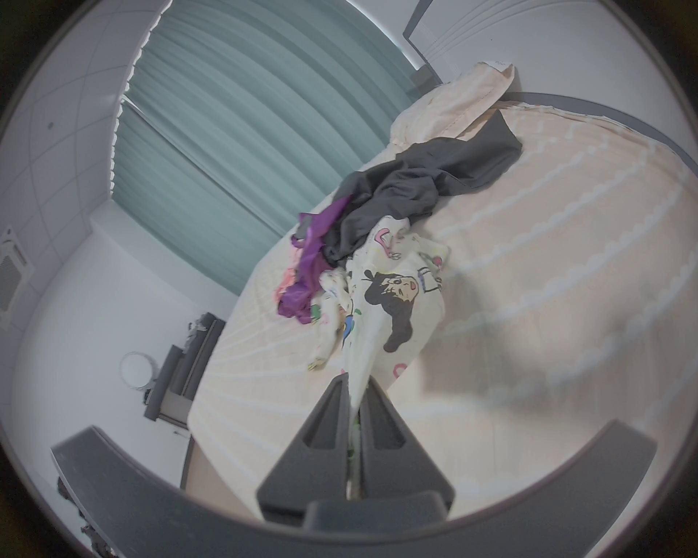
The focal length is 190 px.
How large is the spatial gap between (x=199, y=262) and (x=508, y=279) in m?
3.14

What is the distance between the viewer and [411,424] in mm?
154

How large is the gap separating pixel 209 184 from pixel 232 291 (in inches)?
68.39

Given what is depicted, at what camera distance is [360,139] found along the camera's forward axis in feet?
3.87

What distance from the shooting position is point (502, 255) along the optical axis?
18.5 centimetres

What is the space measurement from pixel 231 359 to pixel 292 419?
1.920 feet

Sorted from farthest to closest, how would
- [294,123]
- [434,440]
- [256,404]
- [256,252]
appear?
1. [256,252]
2. [294,123]
3. [256,404]
4. [434,440]

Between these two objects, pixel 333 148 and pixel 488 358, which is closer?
pixel 488 358

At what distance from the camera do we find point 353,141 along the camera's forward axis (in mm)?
1189

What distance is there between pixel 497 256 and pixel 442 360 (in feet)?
0.46

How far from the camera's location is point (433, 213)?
312mm

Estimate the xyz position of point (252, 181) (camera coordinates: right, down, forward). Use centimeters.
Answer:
(-85.0, -85.9, 143.5)

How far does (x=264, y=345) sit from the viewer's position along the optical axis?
0.51 meters

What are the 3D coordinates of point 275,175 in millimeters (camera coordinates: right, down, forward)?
(-616, -870, 1405)

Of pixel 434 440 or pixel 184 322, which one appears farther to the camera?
pixel 184 322

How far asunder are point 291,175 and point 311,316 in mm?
1461

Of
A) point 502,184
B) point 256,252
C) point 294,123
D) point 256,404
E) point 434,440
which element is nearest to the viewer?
point 434,440

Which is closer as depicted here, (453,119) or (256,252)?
(453,119)

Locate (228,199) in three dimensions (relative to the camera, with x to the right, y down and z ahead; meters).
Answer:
(-1.175, -0.776, 1.567)

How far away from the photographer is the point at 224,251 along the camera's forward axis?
2091 millimetres

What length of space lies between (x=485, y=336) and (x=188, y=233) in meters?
2.83

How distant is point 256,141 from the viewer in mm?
1187

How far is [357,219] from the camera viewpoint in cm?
31.2
